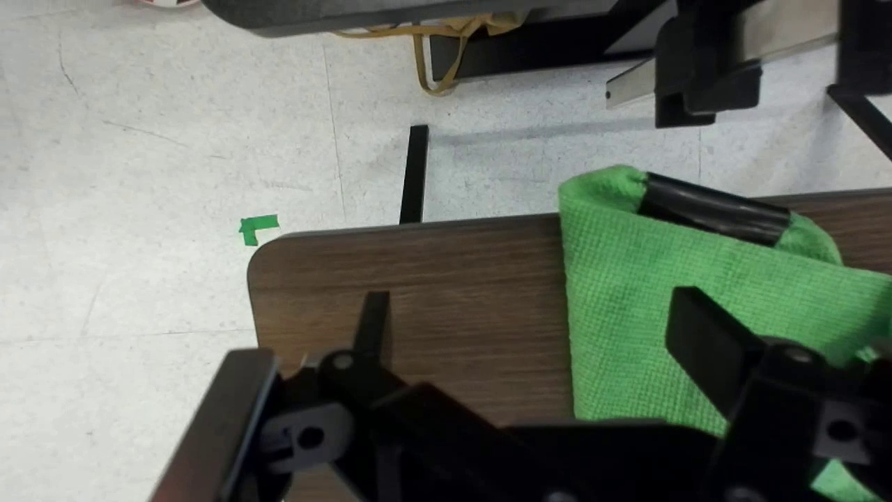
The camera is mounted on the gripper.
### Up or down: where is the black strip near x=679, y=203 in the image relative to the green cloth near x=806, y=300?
Up

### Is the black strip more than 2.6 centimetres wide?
No

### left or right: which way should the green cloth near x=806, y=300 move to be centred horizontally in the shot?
Left

